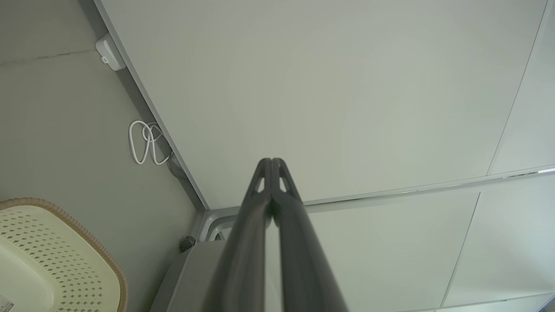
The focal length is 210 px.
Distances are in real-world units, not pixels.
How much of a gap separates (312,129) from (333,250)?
68.4cm

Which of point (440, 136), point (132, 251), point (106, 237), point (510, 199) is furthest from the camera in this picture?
point (510, 199)

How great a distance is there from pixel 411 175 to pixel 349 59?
1.742ft

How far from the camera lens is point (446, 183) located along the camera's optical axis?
2.730 ft

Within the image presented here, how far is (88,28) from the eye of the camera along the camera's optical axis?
572mm

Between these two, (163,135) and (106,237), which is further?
(163,135)

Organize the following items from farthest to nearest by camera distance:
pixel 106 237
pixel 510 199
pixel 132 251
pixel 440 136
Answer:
1. pixel 510 199
2. pixel 440 136
3. pixel 132 251
4. pixel 106 237

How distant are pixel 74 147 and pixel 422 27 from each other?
94.8 centimetres

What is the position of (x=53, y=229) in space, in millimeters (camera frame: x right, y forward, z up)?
(-368, 324, -130)

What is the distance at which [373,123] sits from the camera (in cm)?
71.4

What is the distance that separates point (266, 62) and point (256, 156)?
33.8cm

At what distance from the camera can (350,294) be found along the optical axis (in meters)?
1.260

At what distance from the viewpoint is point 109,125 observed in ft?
1.974

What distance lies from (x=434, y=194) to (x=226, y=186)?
2.785ft

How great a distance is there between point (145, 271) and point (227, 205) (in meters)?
0.381

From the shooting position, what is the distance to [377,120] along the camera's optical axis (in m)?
0.708

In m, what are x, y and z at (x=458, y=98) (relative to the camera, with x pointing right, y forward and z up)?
(0.573, 0.654, 0.164)

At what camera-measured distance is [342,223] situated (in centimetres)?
96.0

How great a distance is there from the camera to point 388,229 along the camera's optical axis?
961 mm

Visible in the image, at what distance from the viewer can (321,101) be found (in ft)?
2.227

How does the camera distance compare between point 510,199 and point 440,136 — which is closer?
point 440,136

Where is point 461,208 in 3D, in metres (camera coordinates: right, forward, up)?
(0.777, 0.868, -0.247)

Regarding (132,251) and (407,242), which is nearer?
(132,251)
